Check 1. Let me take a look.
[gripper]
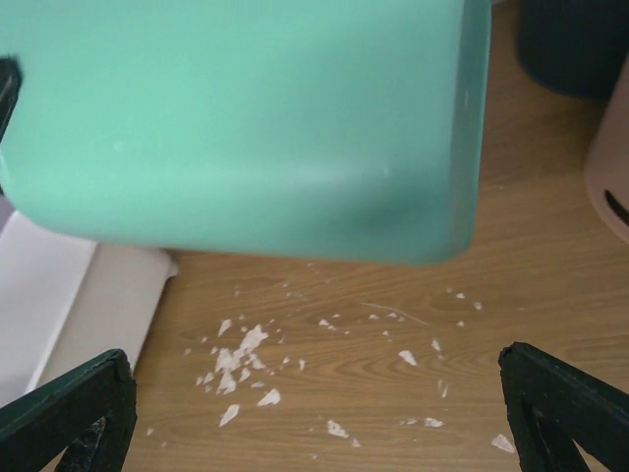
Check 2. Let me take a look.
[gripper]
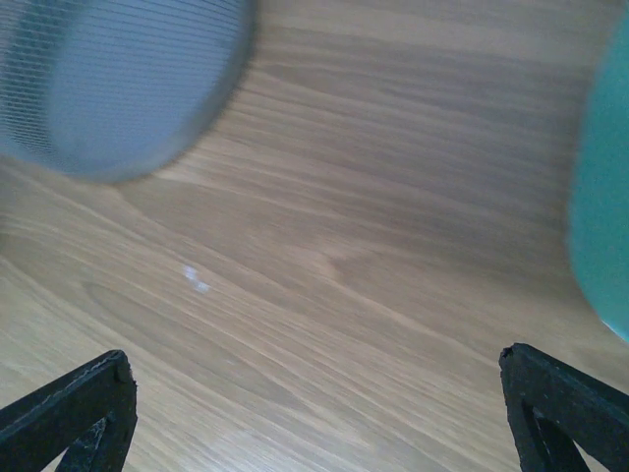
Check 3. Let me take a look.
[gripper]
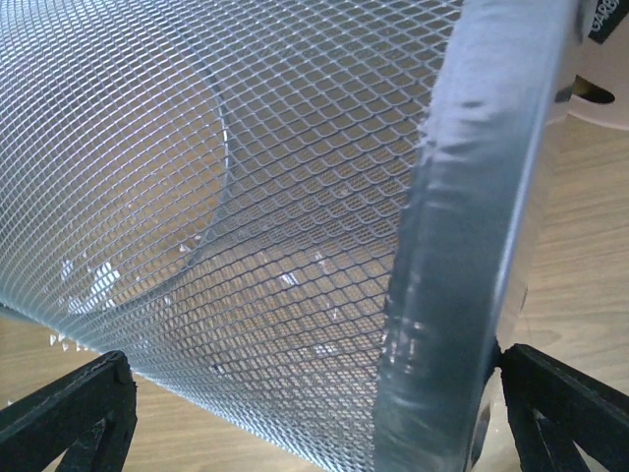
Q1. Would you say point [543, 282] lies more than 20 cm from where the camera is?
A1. Yes

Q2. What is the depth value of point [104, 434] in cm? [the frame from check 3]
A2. ~8.3 cm

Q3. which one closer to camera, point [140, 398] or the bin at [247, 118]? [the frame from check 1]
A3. The bin at [247, 118]

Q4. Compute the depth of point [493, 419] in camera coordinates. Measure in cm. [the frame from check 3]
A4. ~29.4 cm

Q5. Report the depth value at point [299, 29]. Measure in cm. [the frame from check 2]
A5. ~22.8 cm

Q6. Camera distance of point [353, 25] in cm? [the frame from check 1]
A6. ~15.1 cm

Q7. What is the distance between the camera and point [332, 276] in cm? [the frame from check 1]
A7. ~51.7 cm

